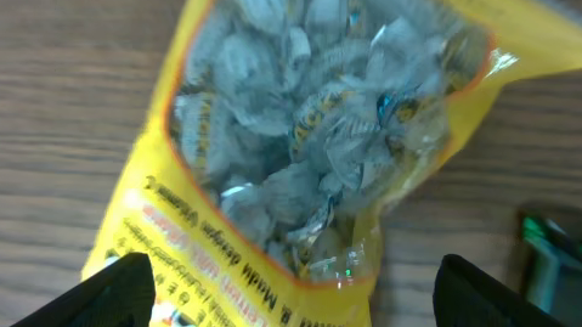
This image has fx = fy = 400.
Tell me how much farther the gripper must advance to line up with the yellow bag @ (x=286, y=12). It's 49mm.
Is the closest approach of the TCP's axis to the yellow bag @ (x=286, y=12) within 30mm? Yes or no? No
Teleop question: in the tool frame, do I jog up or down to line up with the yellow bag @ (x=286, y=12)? It's up in the gripper's frame.
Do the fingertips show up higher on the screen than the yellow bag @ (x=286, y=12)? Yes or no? No.
